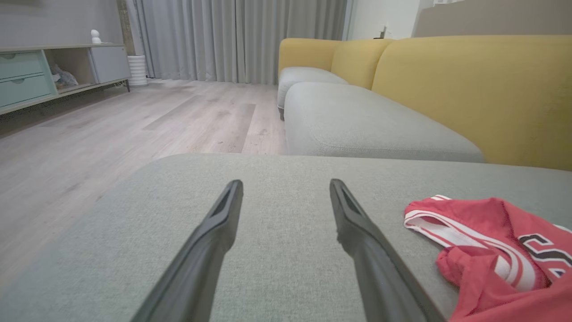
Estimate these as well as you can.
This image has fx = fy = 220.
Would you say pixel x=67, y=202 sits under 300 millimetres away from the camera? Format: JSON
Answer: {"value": false}
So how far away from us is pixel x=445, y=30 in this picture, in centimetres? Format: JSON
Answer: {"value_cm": 127.7}
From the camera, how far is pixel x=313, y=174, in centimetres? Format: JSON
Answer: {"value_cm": 36.7}
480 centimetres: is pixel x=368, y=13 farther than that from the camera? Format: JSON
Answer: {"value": false}
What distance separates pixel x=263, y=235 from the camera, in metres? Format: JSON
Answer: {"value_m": 0.241}
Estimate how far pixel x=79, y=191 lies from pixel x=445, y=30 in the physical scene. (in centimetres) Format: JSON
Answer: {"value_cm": 209.2}
